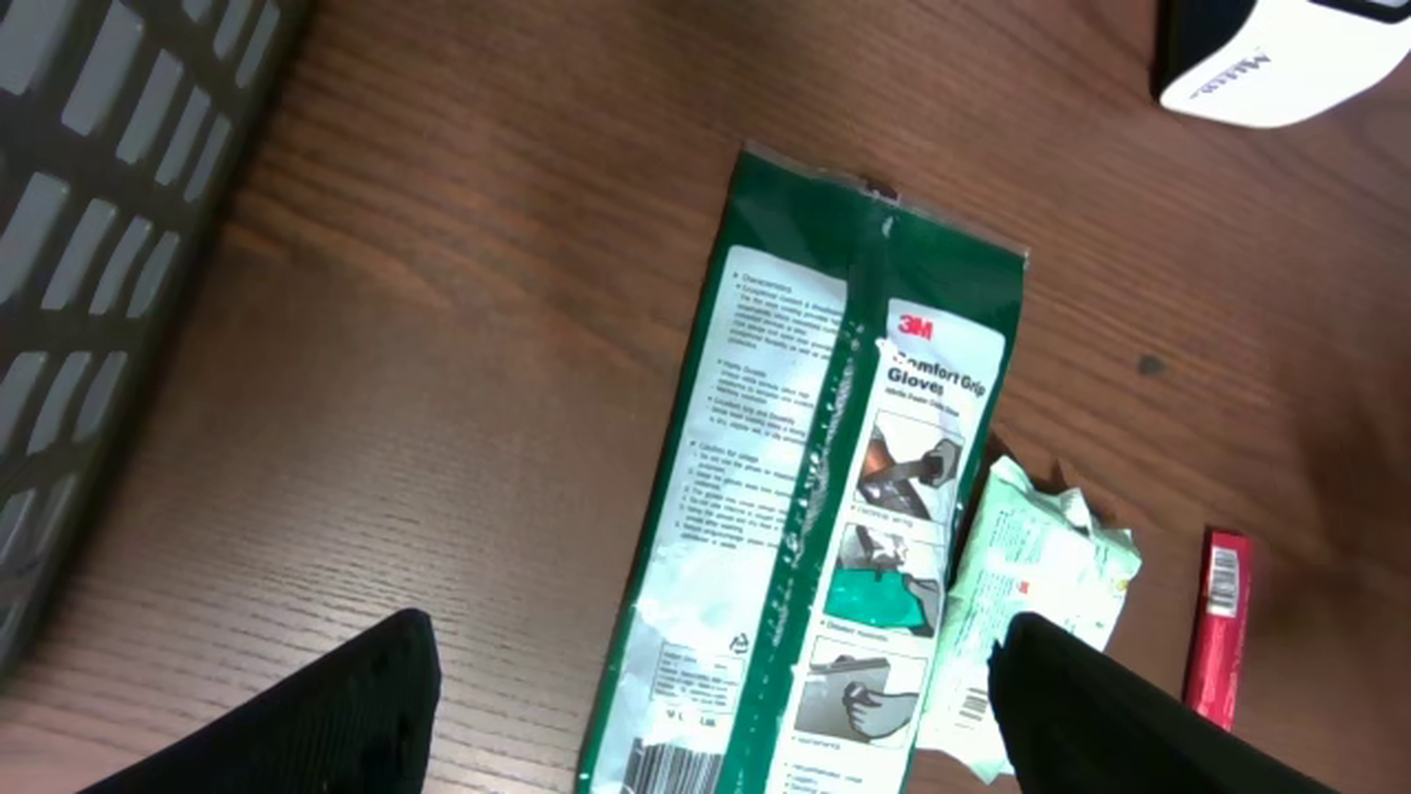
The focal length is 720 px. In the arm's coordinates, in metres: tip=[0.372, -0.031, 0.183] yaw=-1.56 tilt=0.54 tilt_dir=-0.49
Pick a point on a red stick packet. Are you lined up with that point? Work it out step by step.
Red stick packet: pixel (1222, 609)
Where the gripper would land: (570, 490)
Error right in the image ≈ 0.320 m
Error up in the image ≈ -0.065 m
Image right, in the arm's axes = (cos(yaw), sin(yaw)) = (cos(-1.56), sin(-1.56)) = (0.011, -1.000)
Image up, in the arm's axes = (-sin(yaw), cos(yaw)) = (1.000, 0.011)
Move = error right · image right + error up · image up = 0.320 · (0.011, -1.000) + (-0.065) · (1.000, 0.011) = (-0.061, -0.321) m
Target = tip + move = (0.372, -0.031) + (-0.061, -0.321) = (0.311, -0.352) m
Distance to move = √((-0.061)² + (-0.321)²) = 0.327 m
Lined up (within 0.02 m)? 0.327 ≥ 0.02, so no
